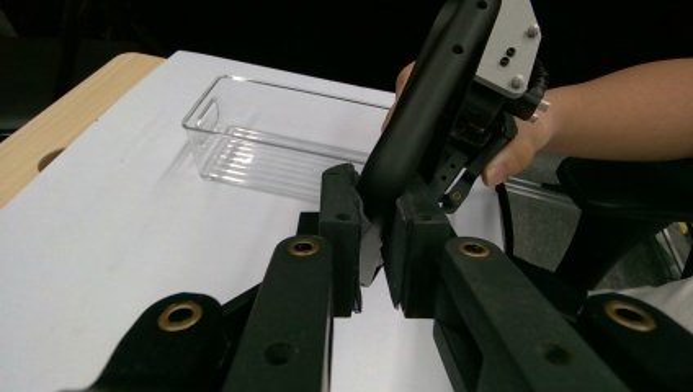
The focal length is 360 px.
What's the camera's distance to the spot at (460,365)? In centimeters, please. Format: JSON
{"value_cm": 7.0}

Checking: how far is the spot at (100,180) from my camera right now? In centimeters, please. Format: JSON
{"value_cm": 37.6}

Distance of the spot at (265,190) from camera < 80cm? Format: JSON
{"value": true}

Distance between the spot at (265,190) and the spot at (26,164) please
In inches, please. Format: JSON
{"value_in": 11.1}

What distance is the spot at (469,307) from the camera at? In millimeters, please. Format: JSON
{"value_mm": 62}

